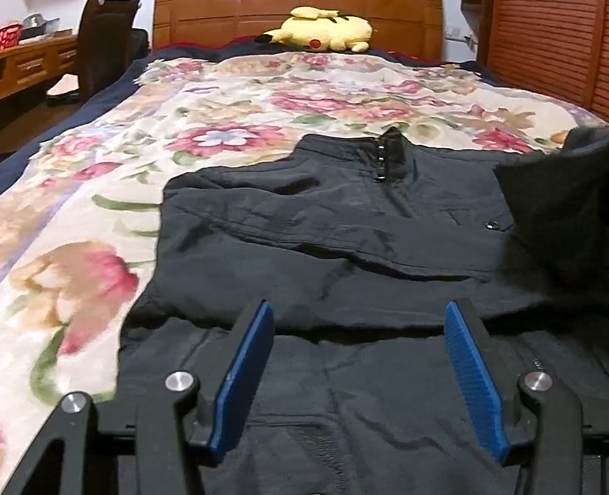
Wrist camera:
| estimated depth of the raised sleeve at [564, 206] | 8.4 inches |
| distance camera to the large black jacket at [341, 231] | 13.0 inches |
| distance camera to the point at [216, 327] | 10.2 inches |
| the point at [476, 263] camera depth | 11.9 inches |
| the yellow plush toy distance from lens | 56.4 inches |
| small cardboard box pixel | not found |
